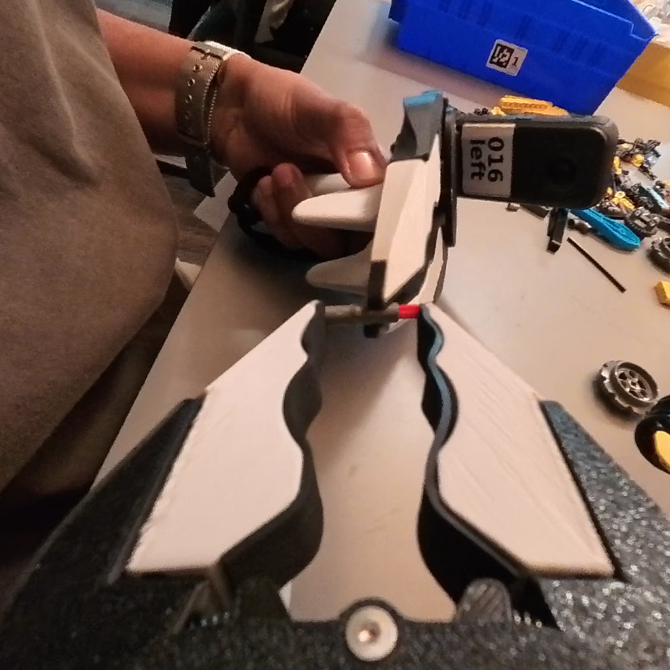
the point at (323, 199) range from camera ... 7.7 inches
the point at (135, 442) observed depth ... 7.7 inches
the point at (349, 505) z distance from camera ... 7.6 inches
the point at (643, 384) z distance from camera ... 10.1 inches
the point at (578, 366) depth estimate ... 10.8 inches
